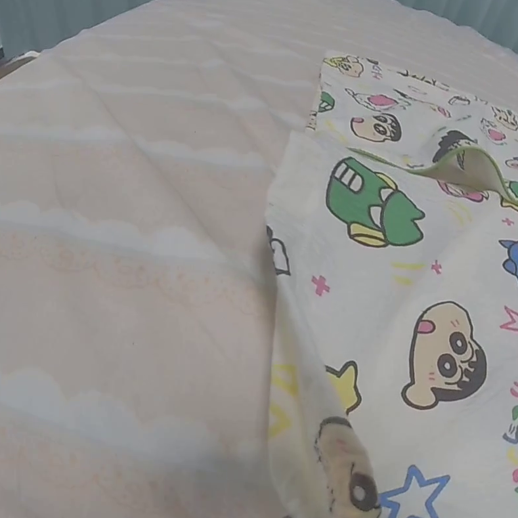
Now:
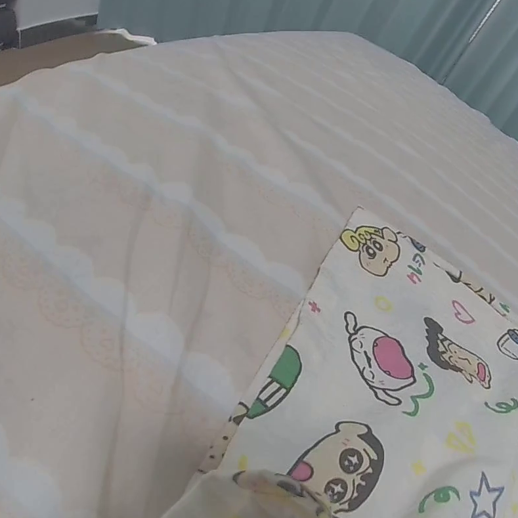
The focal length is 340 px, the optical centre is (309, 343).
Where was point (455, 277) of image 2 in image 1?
[404, 73]
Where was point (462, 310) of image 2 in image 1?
[417, 90]
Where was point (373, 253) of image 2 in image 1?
[347, 68]
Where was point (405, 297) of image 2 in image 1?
[376, 86]
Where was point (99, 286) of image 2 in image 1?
[201, 95]
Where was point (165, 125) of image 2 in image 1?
[174, 42]
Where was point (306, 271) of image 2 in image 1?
[310, 80]
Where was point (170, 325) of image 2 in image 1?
[252, 101]
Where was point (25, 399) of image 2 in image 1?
[190, 131]
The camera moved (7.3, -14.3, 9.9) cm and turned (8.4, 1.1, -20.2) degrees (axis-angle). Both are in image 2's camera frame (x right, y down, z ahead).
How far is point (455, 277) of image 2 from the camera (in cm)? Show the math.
Same point in image 1: (404, 73)
Lens distortion: too large to triangulate
Depth ≈ 25.1 cm
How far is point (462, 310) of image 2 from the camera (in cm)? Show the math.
Same point in image 1: (417, 90)
Lens distortion: too large to triangulate
Depth ≈ 23.7 cm
